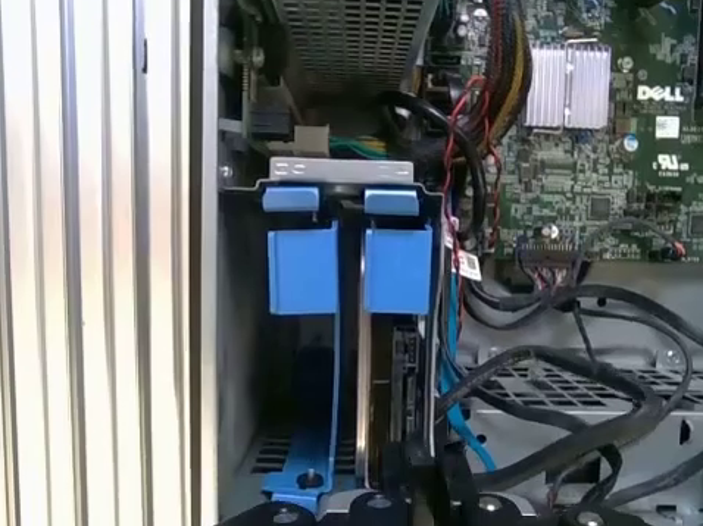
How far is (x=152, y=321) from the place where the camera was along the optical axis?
0.33 metres

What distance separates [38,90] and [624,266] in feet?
1.12

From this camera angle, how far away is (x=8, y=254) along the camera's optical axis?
328 mm

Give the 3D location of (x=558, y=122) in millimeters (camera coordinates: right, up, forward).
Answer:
(110, 75, 309)

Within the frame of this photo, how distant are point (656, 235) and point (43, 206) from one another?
34.1 centimetres

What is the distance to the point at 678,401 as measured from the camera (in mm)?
249

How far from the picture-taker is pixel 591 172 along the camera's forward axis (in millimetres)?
316

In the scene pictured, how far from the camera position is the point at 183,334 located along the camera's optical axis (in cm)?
33.1

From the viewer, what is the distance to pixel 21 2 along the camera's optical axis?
325mm

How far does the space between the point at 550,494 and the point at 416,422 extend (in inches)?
3.31

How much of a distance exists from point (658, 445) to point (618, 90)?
18.8 cm

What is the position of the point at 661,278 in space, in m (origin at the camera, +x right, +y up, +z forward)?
(0.181, -0.009, 0.333)

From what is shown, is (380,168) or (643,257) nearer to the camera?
(380,168)

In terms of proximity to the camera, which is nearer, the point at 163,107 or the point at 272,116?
the point at 272,116

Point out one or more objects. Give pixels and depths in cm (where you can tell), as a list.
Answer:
- motherboard (640, 149): 31.7 cm
- blue cable (466, 434)
- disk (396, 375): 18.7 cm
- power-supply box (344, 15): 19.5 cm

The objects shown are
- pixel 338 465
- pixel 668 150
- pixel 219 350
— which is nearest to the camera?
pixel 219 350

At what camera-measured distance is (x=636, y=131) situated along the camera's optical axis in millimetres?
316

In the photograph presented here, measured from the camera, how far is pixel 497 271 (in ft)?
1.06
